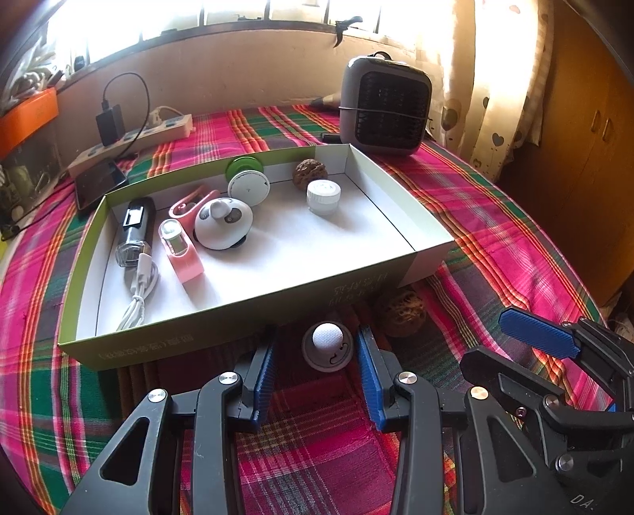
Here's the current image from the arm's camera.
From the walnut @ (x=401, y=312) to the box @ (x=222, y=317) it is 8.7 cm.
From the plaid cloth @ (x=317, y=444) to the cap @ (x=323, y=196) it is 16.2 cm.
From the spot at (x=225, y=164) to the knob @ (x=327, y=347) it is 17.0 cm.
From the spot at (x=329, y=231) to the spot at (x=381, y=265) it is 7.1 cm.
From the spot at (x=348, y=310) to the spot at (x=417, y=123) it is 26.2 cm.
